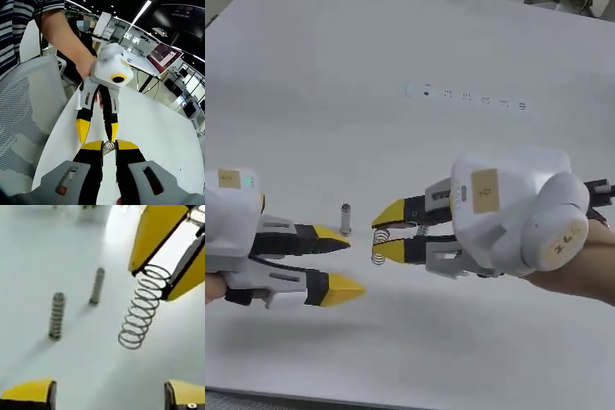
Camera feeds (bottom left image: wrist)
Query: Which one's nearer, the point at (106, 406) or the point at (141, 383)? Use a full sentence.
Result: Measured from the camera, the closer of the point at (106, 406) and the point at (141, 383) is the point at (106, 406).
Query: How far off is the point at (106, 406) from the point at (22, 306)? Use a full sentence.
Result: Measured point to point, the point at (22, 306) and the point at (106, 406) are 178 mm apart.
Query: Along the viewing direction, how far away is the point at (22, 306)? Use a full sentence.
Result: Looking through the camera, the point at (22, 306) is about 290 mm away.
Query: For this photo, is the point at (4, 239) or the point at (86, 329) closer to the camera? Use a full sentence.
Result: Out of the point at (4, 239) and the point at (86, 329), closest to the camera is the point at (86, 329).
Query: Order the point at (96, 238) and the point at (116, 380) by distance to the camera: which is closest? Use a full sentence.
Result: The point at (96, 238) and the point at (116, 380) differ in depth, and the closer of them is the point at (116, 380).
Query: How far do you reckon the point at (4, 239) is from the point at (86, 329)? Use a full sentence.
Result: The 3D distance between the point at (4, 239) and the point at (86, 329) comes to 363 mm.
